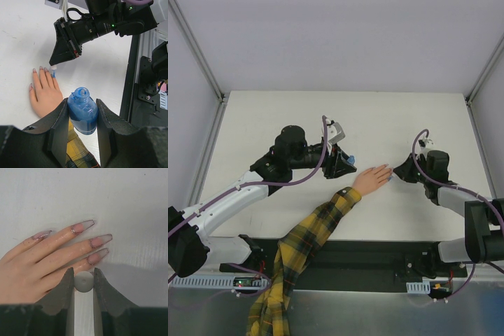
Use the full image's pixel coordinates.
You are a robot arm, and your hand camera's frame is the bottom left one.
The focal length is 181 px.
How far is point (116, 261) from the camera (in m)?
0.183
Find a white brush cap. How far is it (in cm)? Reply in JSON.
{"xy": [84, 280], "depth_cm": 12.4}
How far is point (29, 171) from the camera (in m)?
0.246
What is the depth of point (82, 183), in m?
0.205
